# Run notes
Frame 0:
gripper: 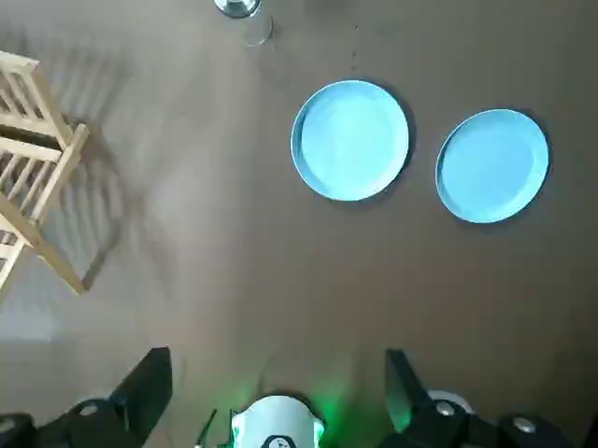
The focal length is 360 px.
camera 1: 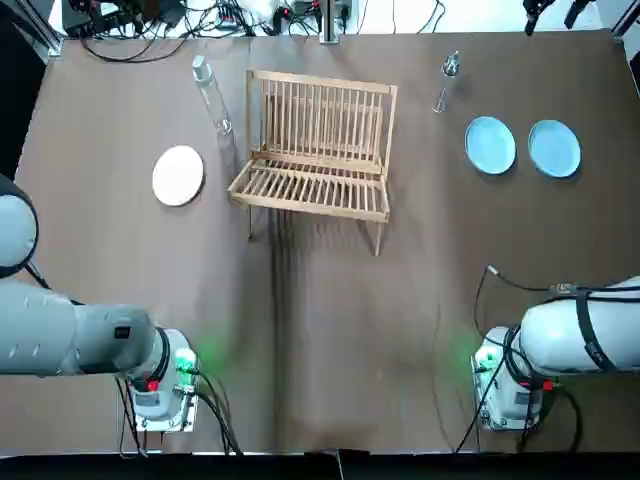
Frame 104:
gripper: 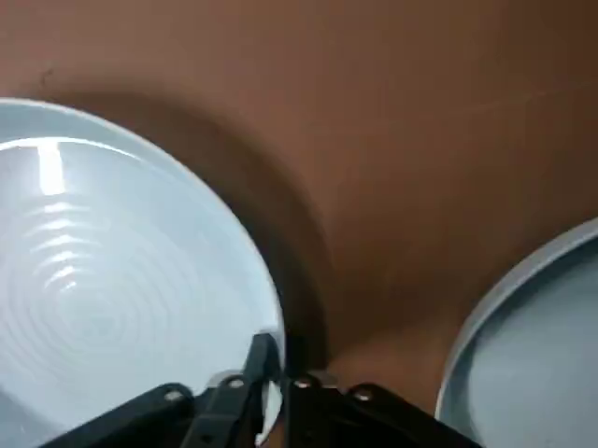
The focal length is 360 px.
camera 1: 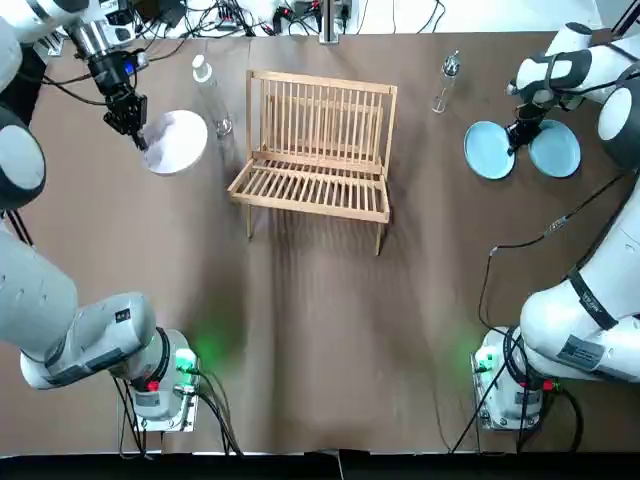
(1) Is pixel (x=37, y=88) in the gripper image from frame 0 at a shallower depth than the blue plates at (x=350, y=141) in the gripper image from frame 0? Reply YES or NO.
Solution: YES
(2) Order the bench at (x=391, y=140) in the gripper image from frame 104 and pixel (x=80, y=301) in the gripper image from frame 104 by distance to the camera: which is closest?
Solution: the bench at (x=391, y=140) in the gripper image from frame 104
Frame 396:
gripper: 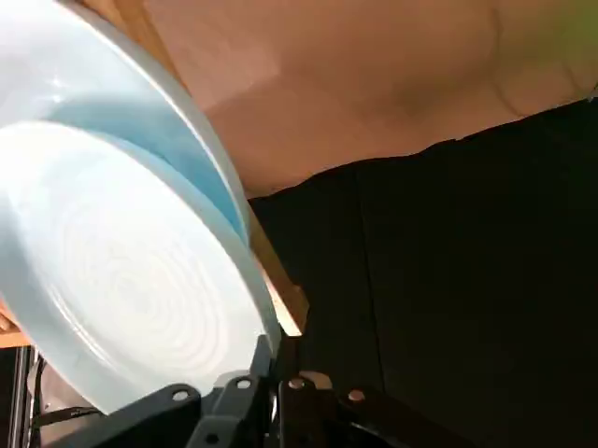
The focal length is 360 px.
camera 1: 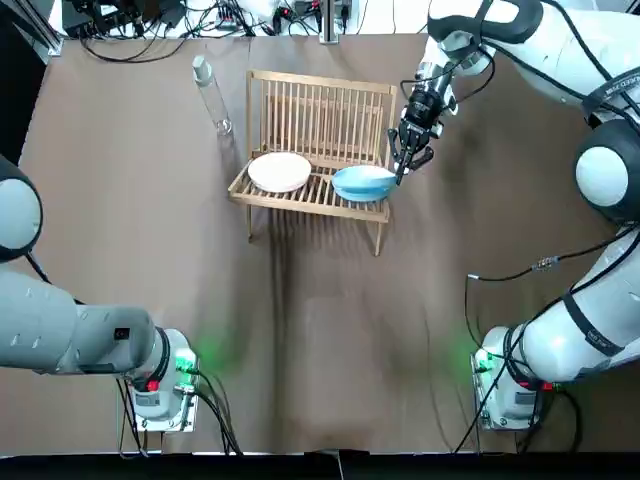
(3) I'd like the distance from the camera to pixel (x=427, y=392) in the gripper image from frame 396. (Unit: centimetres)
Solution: 57.1 cm
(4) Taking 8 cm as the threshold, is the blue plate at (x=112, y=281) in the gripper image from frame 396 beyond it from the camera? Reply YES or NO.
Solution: YES
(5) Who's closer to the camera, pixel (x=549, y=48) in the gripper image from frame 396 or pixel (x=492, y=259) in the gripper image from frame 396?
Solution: pixel (x=549, y=48) in the gripper image from frame 396
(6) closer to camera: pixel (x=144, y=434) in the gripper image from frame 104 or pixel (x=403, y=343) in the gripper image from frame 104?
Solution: pixel (x=144, y=434) in the gripper image from frame 104
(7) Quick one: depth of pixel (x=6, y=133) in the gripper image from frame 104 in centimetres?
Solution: 13.9 cm
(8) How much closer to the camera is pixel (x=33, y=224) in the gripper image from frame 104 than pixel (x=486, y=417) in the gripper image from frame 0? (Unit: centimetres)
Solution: 59.5 cm
